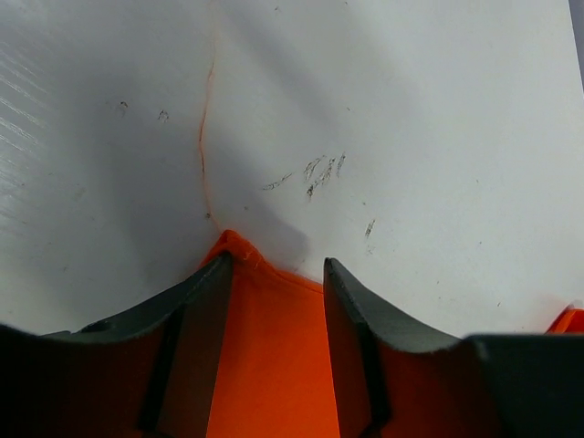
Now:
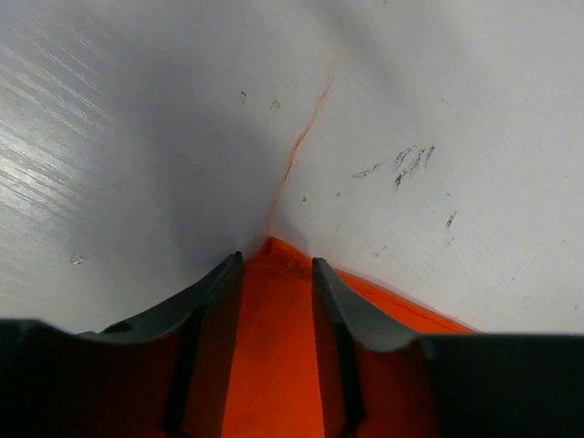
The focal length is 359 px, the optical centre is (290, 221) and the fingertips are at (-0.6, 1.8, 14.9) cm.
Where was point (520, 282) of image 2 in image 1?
[444, 285]
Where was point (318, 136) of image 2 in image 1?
[216, 148]
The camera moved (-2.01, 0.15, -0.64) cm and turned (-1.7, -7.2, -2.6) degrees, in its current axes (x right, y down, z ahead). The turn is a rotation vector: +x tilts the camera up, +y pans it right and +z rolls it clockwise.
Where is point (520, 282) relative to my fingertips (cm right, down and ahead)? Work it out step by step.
In image 1: (444, 285)
Lens distortion: small, but the point shifts too little to triangulate reliably
Depth ≈ 24.5 cm
Right of the camera ≈ 15.9 cm
Down from the camera ≈ 4.2 cm
From the fingertips = (right, down, depth) - fingertips = (15.9, 4.2, 24.5) - (-0.6, 1.8, 14.9) = (16.5, 2.4, 9.6) cm
Is that point where the fingertips would close? no
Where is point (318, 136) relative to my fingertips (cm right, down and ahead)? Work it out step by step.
In image 1: (216, 148)
Lens distortion: small
Without the rotation = (216, 148) rotated by (1.7, 7.2, 2.6) degrees = (265, 136)
Disparity in x = 265 - 318 = -53 px
Pixels from centre = 265 - 290 = -25 px
Depth = (focal length × move right - pixels from centre × move ahead) / disparity = (359 × (-2.01) - (-25) × (-0.64)) / (-53) = (-721.59 - 16) / (-53) = -737.59 / (-53) = 13.9 cm
Right of the camera = (x - centre x) × depth / focal length = (318 - 290) × 13.9 / 359 = 1.1 cm
Down from the camera = (y - centre y) × depth / focal length = (136 - 221) × 13.9 / 359 = -3.3 cm
From the fingertips = (right, down, depth) - fingertips = (1.1, -3.3, 13.9) - (-0.6, 1.8, 14.9) = (1.7, -5.1, -1.0) cm
Is that point where the fingertips would close? no
